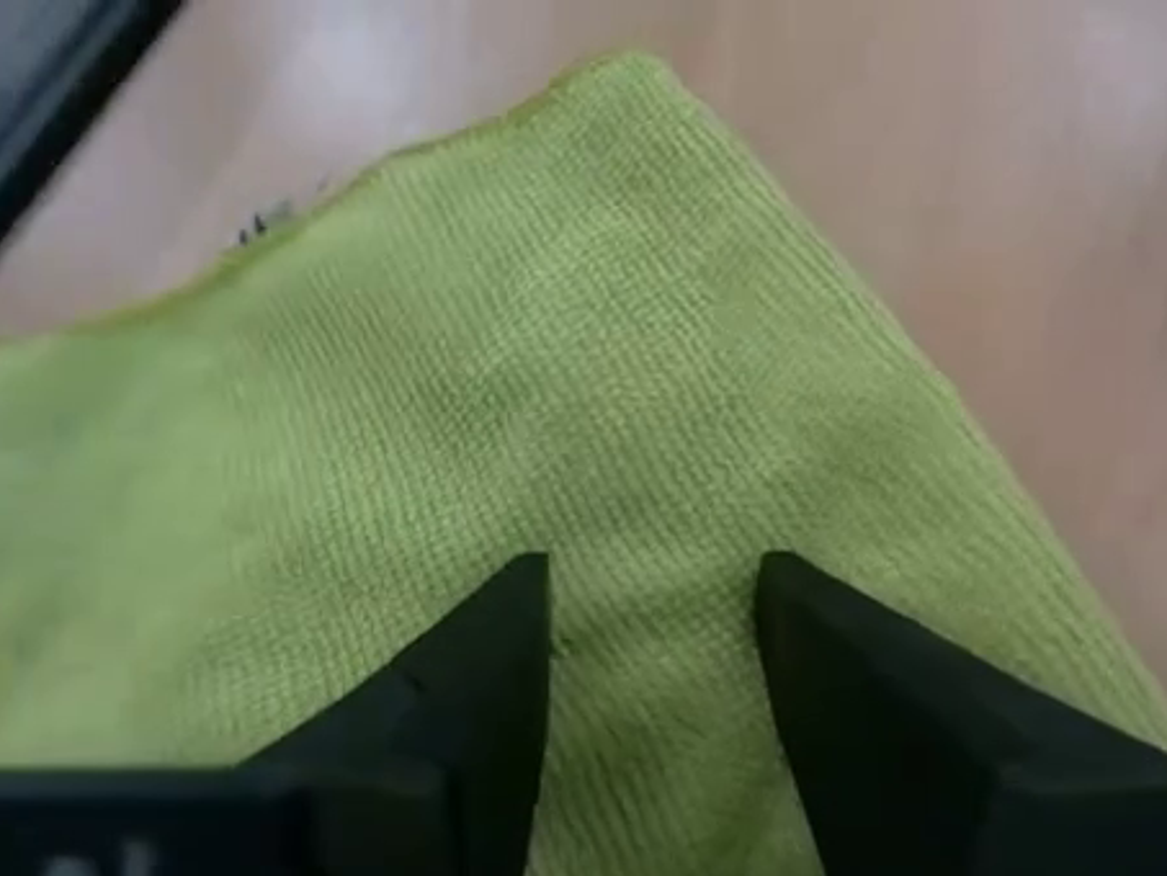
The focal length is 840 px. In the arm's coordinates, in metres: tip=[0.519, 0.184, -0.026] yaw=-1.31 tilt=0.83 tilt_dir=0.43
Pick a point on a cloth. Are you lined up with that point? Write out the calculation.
Cloth: at (488, 361)
Spot straight below the gripper: (678, 635)
Offset right in the picture ≈ -0.031 m
Offset up in the picture ≈ 0.049 m
Picture right, in the arm's axes = (cos(yaw), sin(yaw)) = (cos(-1.31), sin(-1.31)) = (0.258, -0.966)
Picture up, in the arm's axes = (-sin(yaw), cos(yaw)) = (0.966, 0.258)
Move = offset right × picture right + offset up × picture up = -0.031 × (0.258, -0.966) + 0.049 × (0.966, 0.258) = (0.039, 0.043) m
Target = tip + move = (0.519, 0.184) + (0.039, 0.043) = (0.558, 0.227) m
Length of the move = √(0.039² + 0.043²) = 0.058 m
Lined up (within 0.02 m)? 0.058 ≥ 0.02, so no
